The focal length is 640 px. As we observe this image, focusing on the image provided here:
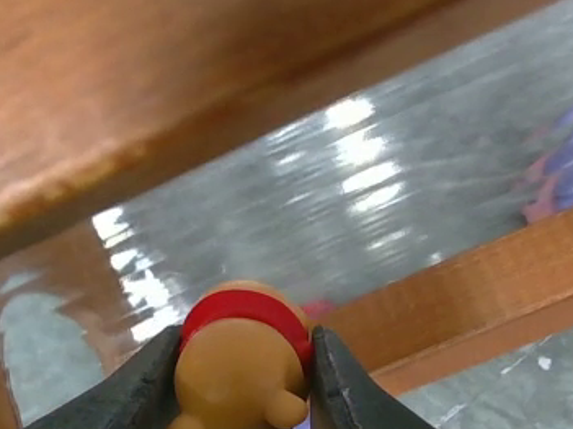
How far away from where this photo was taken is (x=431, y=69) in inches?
12.55

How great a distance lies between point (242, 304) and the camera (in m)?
0.133

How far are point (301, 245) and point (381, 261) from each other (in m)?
0.041

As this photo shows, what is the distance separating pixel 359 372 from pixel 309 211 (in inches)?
8.43

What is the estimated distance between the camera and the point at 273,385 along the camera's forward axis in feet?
0.388

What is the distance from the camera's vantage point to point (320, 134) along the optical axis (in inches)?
12.69

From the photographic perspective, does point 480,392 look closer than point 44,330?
Yes

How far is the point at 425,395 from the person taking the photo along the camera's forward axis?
0.314 meters

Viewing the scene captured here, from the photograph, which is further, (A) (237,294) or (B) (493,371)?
(B) (493,371)

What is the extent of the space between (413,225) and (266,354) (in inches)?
8.25

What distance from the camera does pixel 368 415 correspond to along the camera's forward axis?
9.0 centimetres

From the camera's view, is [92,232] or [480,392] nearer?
[480,392]

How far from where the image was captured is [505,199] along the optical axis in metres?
0.313

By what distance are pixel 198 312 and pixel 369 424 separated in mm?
58

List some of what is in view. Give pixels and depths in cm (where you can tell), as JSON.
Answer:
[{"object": "tan-orange toy", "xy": [227, 402], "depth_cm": 11.7}, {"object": "shelf", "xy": [146, 90]}]

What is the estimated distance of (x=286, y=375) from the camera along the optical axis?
12.1 cm

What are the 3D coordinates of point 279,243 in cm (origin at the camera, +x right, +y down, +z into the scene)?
(-0.3, 1.5, 32.4)

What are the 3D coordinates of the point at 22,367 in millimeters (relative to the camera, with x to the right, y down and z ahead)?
(-143, 83, 337)
